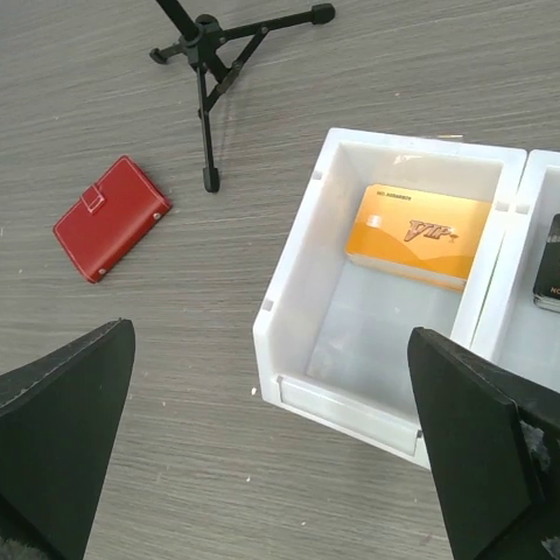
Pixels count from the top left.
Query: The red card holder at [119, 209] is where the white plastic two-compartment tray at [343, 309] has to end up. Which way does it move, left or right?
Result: left
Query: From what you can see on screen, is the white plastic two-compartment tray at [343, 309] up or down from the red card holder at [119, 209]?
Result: down
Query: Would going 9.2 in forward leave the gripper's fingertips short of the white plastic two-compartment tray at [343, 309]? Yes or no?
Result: No
